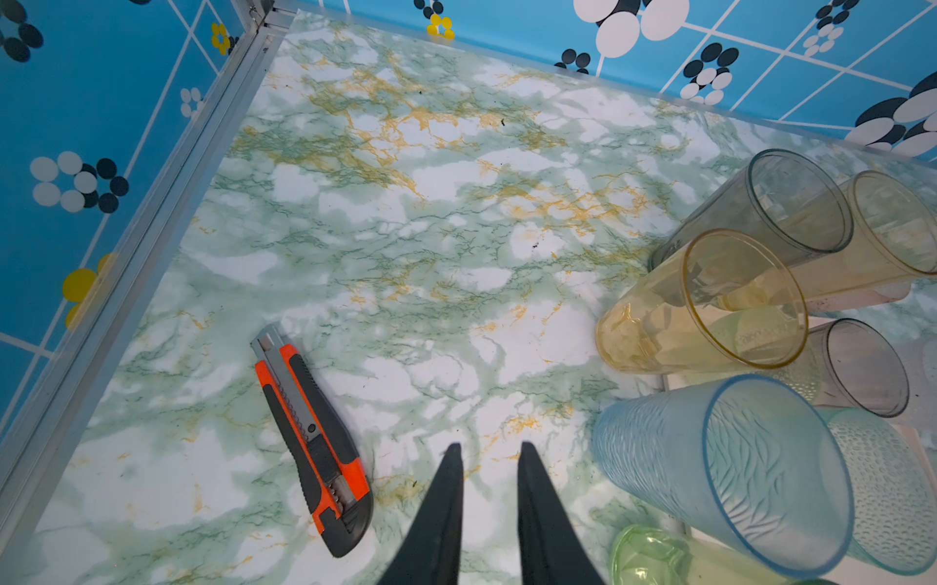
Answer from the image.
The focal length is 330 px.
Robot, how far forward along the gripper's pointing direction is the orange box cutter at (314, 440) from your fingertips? ~101mm
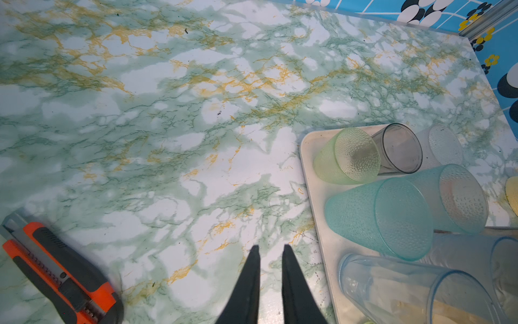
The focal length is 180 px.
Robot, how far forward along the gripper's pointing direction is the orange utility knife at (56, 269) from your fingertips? ~59mm
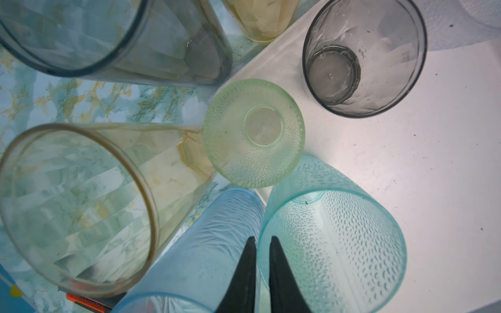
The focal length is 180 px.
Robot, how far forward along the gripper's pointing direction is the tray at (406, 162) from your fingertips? ~99mm
